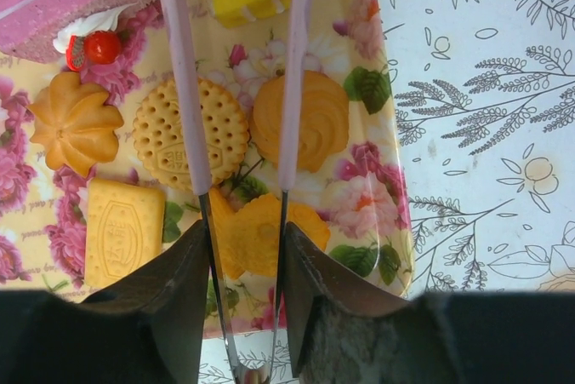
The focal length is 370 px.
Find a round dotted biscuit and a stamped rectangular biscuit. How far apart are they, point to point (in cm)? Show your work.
Round dotted biscuit: pixel (157, 136), depth ≈ 15.2 cm
Stamped rectangular biscuit: pixel (125, 222), depth ≈ 16.7 cm
Difference across the image ≈ 4.1 cm
Depth difference = 16.7 − 15.2 = 1.5 cm
Distance = √(difference across the image² + depth difference²) = √(4.1² + 1.5²) = 4.4 cm
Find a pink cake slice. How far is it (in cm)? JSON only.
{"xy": [27, 5], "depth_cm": 12.8}
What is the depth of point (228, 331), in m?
0.183
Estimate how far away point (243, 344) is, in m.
0.194
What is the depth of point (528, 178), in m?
0.155
